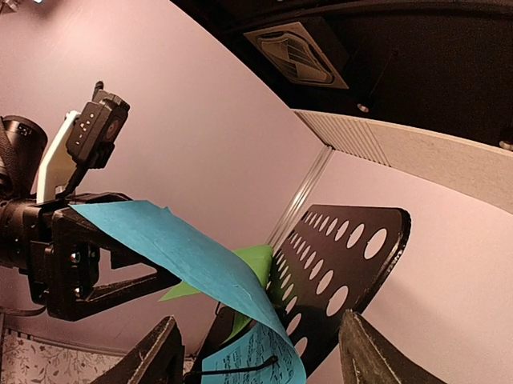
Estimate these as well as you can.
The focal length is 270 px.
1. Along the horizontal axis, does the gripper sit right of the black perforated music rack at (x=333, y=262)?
nope
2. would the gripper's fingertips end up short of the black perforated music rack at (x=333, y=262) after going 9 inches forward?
nope
